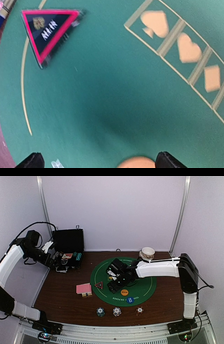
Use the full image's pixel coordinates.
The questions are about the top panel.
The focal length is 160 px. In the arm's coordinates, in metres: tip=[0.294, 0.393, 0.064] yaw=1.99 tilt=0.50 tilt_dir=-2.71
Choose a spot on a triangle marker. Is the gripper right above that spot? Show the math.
Triangle marker: at (49, 28)
Spot straight below the gripper: (100, 142)
Gap right in the picture ≈ -0.045 m
Gap up in the picture ≈ 0.108 m
Picture right, in the arm's axes = (cos(yaw), sin(yaw)) = (cos(1.99), sin(1.99)) = (-0.407, 0.913)
Picture up, in the arm's axes = (-sin(yaw), cos(yaw)) = (-0.913, -0.407)
Move = gap right * picture right + gap up * picture up = -0.045 * (-0.407, 0.913) + 0.108 * (-0.913, -0.407) = (-0.080, -0.085) m
New position = tip + move = (0.294, 0.393) + (-0.080, -0.085) = (0.214, 0.308) m
Distance to move = sqrt((-0.080)^2 + (-0.085)^2) = 0.117 m
Lined up (within 0.02 m)? 0.117 >= 0.02, so no
